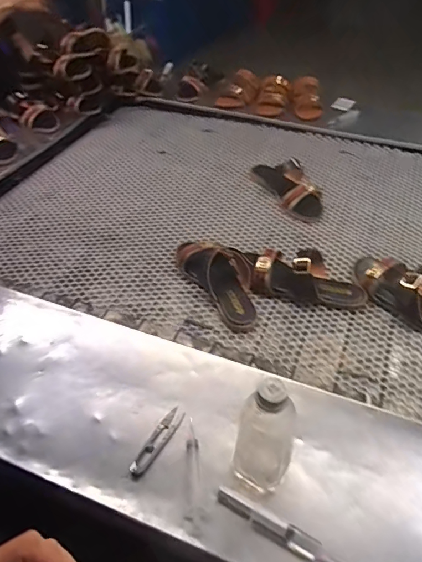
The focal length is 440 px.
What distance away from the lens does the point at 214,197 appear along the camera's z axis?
103.3cm

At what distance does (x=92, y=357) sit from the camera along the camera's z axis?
67.2 cm

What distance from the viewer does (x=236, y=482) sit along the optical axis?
531 millimetres

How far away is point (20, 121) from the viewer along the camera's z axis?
1.24 meters

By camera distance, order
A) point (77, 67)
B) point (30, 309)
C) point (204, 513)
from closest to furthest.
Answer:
point (204, 513) < point (30, 309) < point (77, 67)

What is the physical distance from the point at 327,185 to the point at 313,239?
0.632ft

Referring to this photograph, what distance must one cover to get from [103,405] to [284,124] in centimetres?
100.3

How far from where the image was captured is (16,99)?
1237mm

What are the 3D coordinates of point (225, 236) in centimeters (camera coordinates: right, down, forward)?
(3.1, -9.5, 93.6)

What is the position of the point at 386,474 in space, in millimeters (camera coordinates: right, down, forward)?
(214, 235, 529)

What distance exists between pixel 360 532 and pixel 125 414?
319 mm

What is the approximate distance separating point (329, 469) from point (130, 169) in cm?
87.4

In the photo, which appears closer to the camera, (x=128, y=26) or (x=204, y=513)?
(x=204, y=513)

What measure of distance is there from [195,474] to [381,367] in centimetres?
33.8

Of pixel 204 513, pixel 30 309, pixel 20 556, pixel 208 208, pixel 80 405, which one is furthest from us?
pixel 208 208

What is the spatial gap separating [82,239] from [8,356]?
1.160 ft

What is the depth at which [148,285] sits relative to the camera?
81.4 cm

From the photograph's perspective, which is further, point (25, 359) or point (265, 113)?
point (265, 113)

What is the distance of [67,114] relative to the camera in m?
1.26

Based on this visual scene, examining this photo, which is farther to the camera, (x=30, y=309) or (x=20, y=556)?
(x=30, y=309)

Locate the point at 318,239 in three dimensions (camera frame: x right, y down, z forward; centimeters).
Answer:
(22.4, -8.7, 91.2)

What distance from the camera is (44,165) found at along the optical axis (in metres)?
1.17

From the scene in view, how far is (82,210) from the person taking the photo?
1024 millimetres
